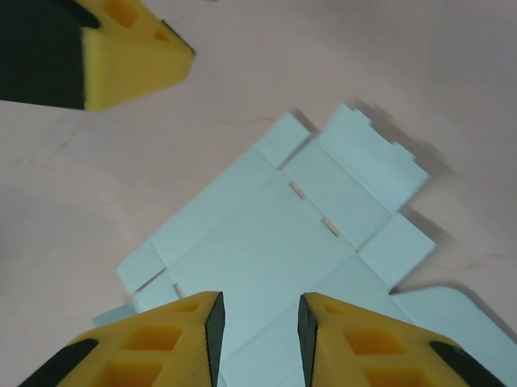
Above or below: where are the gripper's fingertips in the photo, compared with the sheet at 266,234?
The gripper's fingertips appear below the sheet at 266,234 in the photo.
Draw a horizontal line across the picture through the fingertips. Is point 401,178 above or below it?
In the picture, point 401,178 is above the fingertips.
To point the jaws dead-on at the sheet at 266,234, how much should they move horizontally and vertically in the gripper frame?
To center the sheet at 266,234 on the tool axis, the gripper moves 6 millimeters to the right and 87 millimeters down.
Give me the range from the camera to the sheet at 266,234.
283 millimeters from the camera.
